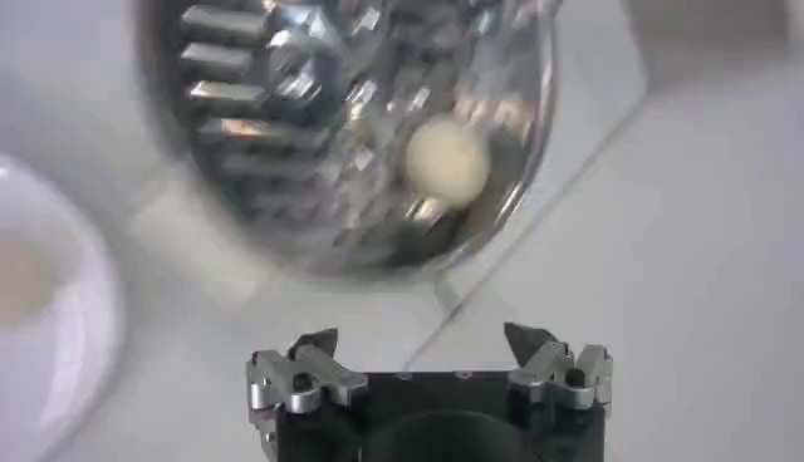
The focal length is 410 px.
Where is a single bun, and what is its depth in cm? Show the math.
Location: (445, 163)
Edges: (410, 140), (486, 181)
Size in pixels = sqrt((486 - 410)^2 + (181 - 140)^2) = 86 px
Real size: about 7.3 cm
Distance = focal length * real size / size in pixels = 410 * 7.3 / 86 = 34.8 cm
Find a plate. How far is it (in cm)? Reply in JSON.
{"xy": [55, 327], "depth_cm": 35.6}
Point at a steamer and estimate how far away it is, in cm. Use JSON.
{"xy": [270, 138], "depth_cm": 29.7}
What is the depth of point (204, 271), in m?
0.245
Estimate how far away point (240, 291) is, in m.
0.259
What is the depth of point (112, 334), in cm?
36.5
